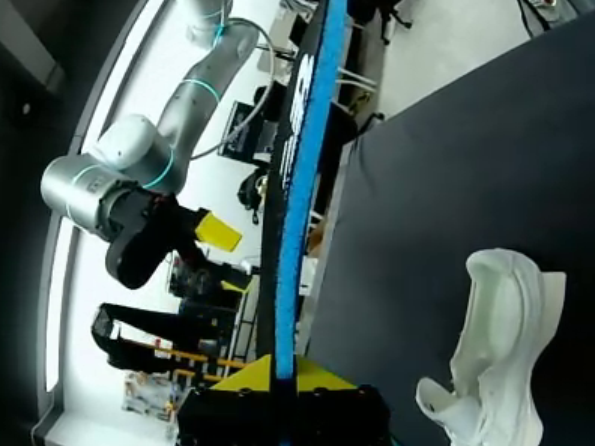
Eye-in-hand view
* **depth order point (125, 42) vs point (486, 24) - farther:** Point (125, 42).
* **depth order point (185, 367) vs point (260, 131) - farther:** Point (260, 131).
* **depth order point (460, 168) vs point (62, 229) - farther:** Point (62, 229).
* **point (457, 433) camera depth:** 0.7 ft.
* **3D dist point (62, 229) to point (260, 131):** 7.0 ft.
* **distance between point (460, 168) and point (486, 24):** 5.5 ft.
